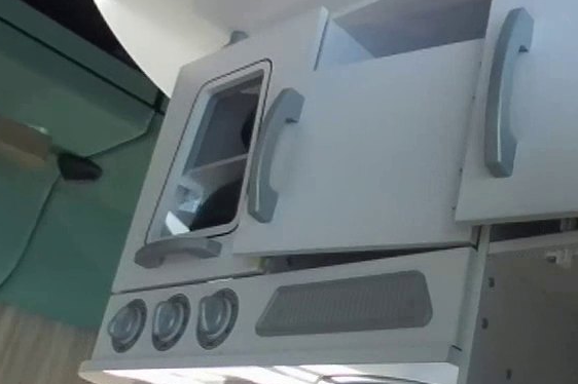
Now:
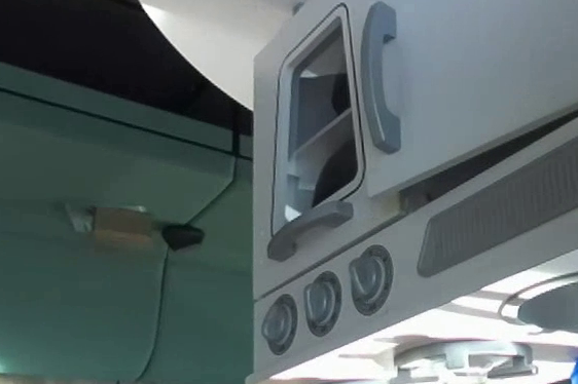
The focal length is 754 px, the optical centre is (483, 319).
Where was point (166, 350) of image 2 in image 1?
[27, 274]
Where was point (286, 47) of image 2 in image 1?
[211, 73]
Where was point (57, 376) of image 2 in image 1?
out of view
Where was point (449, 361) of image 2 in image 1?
out of view
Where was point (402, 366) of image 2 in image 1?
out of view
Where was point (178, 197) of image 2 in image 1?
[85, 130]
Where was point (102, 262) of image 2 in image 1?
out of view
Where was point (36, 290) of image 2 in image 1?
out of view
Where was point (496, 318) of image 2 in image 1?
out of view
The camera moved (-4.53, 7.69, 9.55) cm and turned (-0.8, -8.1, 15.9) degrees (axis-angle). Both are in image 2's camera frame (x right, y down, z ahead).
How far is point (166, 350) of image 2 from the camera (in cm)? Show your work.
In image 1: (27, 274)
Lens distortion: small
Without the rotation = (27, 274) rotated by (0.8, 8.1, -15.9) degrees = (164, 371)
Disparity in y = 371 - 350 = 21 px
Pixels from centre = 371 - 319 = 52 px
Depth = (focal length × move down - pixels from centre × move ahead) / disparity = (754 × 7.69 - 52 × 9.55) / 21 = (5798.26 - 496.6) / 21 = 5301.66 / 21 = 252.5 cm
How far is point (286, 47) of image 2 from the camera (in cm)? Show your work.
In image 1: (211, 73)
Lens distortion: small
Without the rotation = (211, 73) rotated by (0.8, 8.1, -15.9) degrees = (269, 139)
Disparity in y = 139 - 47 = 92 px
Pixels from centre = 139 - 319 = -180 px
Depth = (focal length × move down - pixels from centre × move ahead) / disparity = (754 × 7.69 - (-180) × 9.55) / 92 = (5798.26 - (-1719)) / 92 = 7517.26 / 92 = 81.7 cm
